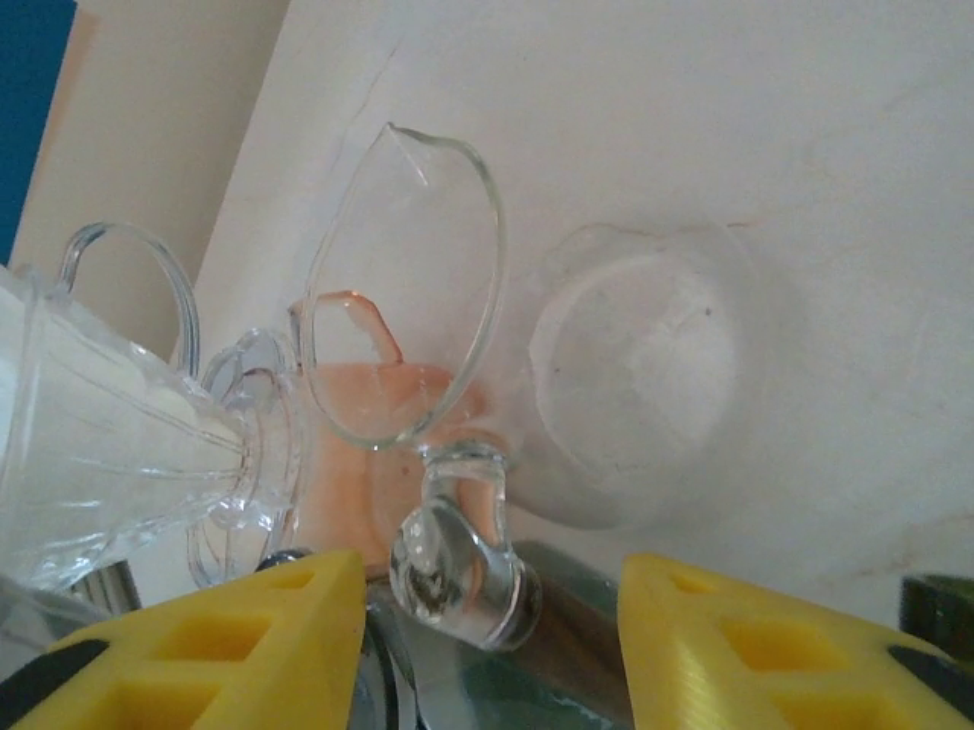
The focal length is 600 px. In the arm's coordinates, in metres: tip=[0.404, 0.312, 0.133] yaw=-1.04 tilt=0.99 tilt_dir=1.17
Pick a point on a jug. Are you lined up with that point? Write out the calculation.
Jug: at (119, 452)
Where the gripper would land if lowered straight down: (754, 556)
Offset right in the picture ≈ -0.118 m
Offset up in the picture ≈ 0.028 m
Picture right, in the arm's axes = (cos(yaw), sin(yaw)) = (cos(-1.04), sin(-1.04)) = (0.506, -0.862)
Picture up, in the arm's axes = (-sin(yaw), cos(yaw)) = (0.862, 0.506)
Move = offset right · picture right + offset up · picture up = -0.118 · (0.506, -0.862) + 0.028 · (0.862, 0.506) = (-0.036, 0.116) m
New position = tip + move = (0.404, 0.312) + (-0.036, 0.116) = (0.368, 0.428) m
Distance to move = √((-0.036)² + 0.116²) = 0.121 m
Lined up (within 0.02 m)? 0.121 ≥ 0.02, so no
